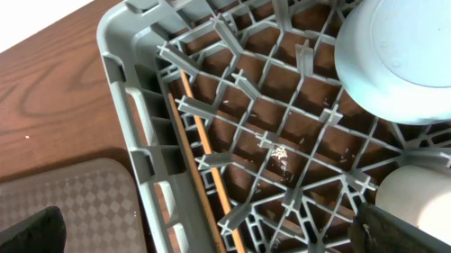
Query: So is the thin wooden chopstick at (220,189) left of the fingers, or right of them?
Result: right
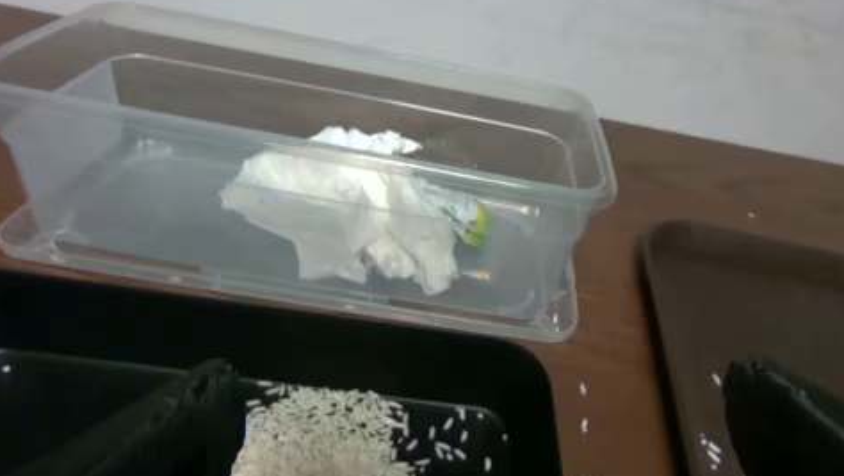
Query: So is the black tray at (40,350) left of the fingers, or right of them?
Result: left
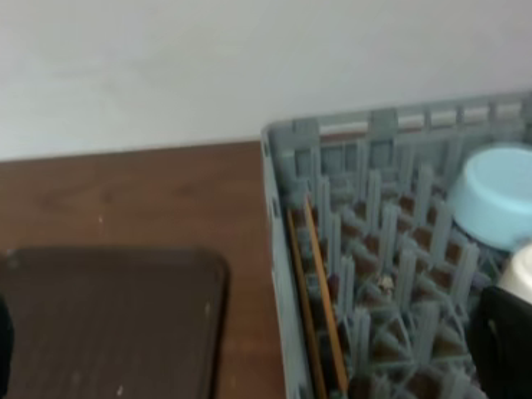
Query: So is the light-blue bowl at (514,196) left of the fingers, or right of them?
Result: right
